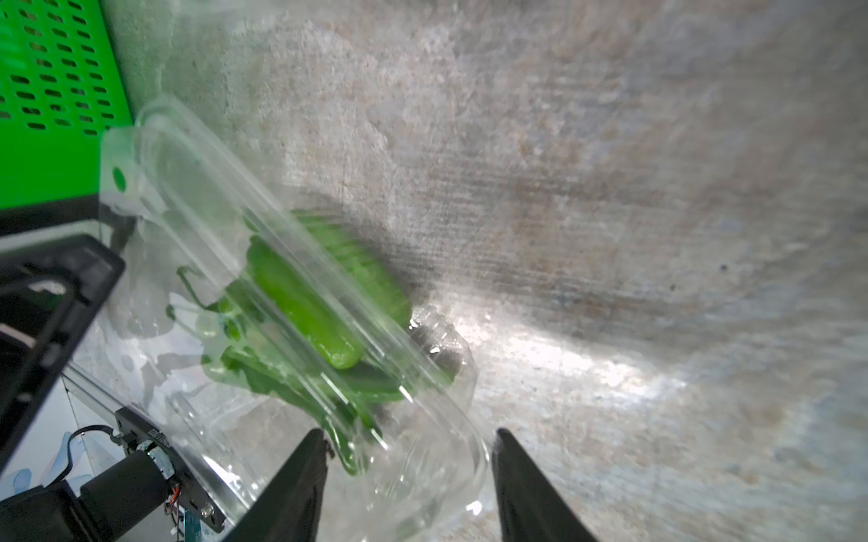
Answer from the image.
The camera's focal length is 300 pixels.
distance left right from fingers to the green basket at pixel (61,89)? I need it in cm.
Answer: left 21.1 cm
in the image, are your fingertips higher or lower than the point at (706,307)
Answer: lower
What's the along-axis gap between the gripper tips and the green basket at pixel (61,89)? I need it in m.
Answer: approximately 0.141 m
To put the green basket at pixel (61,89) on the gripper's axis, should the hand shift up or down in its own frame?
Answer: up
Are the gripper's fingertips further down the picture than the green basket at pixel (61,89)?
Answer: yes
